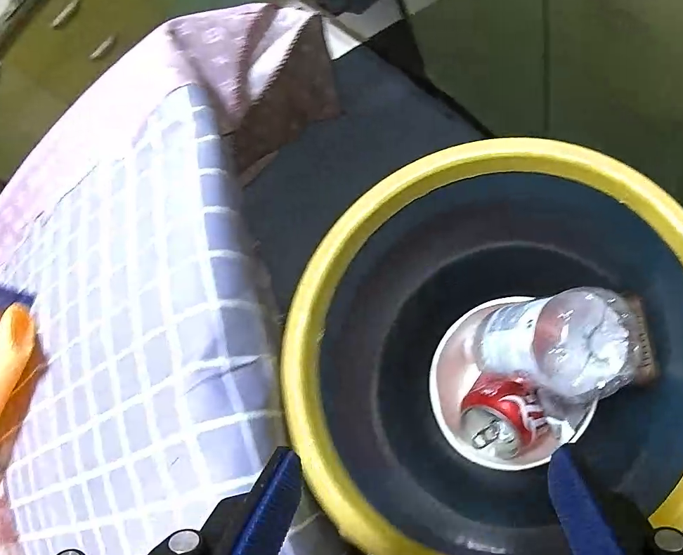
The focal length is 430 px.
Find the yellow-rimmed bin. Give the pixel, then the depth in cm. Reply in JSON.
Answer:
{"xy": [347, 503], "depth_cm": 18.7}

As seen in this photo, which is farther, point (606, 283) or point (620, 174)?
point (606, 283)

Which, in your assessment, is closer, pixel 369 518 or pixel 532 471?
pixel 369 518

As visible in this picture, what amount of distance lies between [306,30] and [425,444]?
359 millimetres

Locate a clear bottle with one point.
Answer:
[572,341]

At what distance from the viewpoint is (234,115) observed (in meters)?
0.324

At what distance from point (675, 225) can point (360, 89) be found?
43.53 inches

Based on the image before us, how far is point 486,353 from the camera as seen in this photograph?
0.264 metres

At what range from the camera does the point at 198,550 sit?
0.068 metres

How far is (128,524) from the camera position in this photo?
0.177 metres

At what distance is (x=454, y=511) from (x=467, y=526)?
0.069 ft

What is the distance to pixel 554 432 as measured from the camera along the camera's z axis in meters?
0.271

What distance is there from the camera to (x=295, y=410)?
0.679 feet

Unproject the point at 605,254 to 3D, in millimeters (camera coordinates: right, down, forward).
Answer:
(150, -18, 217)

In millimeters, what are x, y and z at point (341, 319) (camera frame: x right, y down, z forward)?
(0, 23, 244)

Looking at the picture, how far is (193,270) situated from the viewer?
20.5 centimetres

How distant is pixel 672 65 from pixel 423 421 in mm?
406

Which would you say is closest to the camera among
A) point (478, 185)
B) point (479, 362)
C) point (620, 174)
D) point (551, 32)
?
point (620, 174)

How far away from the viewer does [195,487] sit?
165mm
